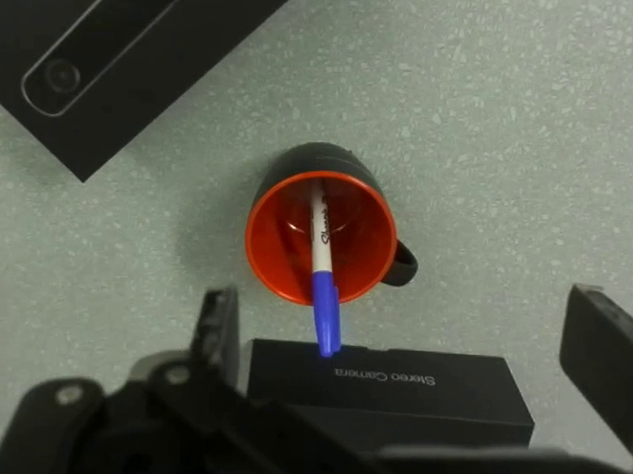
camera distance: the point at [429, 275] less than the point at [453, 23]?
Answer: no
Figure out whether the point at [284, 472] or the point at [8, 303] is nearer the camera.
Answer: the point at [284, 472]
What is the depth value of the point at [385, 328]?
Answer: roughly 0.494 m
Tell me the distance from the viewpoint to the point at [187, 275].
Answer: roughly 0.473 m
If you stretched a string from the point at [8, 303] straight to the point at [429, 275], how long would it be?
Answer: roughly 0.334 m
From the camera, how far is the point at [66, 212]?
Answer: roughly 0.449 m
